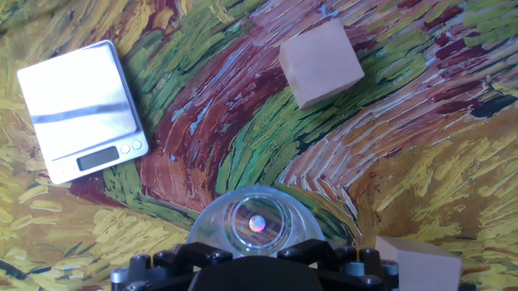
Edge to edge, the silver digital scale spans 4.0 inches.
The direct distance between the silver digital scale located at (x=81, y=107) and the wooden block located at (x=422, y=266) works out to 14.2 inches.
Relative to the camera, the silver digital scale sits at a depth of 14.8 inches.
